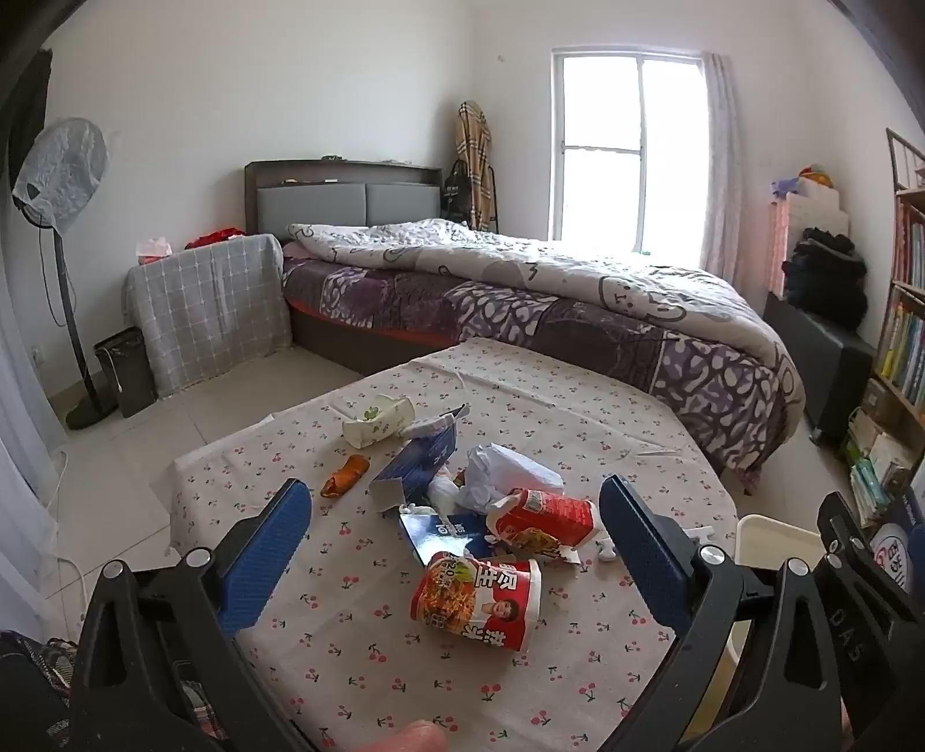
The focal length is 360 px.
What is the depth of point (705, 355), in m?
0.557
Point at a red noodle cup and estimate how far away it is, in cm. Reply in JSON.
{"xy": [476, 602], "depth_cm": 21.1}
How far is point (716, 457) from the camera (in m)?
0.517
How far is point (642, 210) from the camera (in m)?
2.161
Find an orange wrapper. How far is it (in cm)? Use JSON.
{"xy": [344, 475], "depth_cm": 37.7}
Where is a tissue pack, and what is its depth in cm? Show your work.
Location: (379, 420)
Edges: (349, 443), (408, 398)
Size in pixels = √((408 − 349)² + (443 − 398)²) = 74 px
Real size ≈ 9.7 cm
Depth = focal length × real size ÷ size in pixels = 360 × 9.7 ÷ 74 = 47.2 cm
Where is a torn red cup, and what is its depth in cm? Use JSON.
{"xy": [546, 518], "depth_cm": 27.4}
